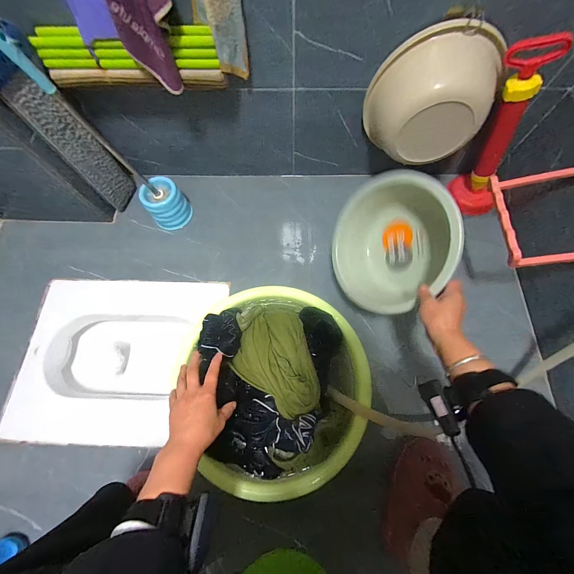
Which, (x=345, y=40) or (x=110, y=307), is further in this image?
(x=110, y=307)

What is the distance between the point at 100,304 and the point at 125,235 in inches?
9.57

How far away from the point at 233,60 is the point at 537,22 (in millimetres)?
619

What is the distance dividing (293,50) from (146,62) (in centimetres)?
30.4

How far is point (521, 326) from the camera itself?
27.43 inches

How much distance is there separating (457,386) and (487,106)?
586 mm

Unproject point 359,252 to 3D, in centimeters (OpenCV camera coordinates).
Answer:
(18.2, -8.7, 65.2)

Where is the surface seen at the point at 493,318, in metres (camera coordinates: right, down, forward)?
(0.581, 0.089, 0.729)

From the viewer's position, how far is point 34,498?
24.17 inches

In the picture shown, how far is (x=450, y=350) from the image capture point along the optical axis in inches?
14.97

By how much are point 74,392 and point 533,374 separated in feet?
4.105

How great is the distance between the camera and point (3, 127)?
0.561 m

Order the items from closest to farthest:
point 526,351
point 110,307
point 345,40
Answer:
1. point 345,40
2. point 526,351
3. point 110,307

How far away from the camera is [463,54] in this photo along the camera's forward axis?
1.663 feet

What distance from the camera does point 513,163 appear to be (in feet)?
2.459

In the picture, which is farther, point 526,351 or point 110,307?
point 110,307

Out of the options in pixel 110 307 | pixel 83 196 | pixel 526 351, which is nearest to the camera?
pixel 526 351

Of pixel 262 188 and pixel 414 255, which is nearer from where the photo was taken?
pixel 414 255

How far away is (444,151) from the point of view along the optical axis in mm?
610

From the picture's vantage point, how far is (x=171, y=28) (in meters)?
0.484

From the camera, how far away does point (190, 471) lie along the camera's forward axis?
0.323 metres

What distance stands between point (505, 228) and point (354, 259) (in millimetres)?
311

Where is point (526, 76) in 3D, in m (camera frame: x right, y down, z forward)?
(0.476, -0.419, 0.516)
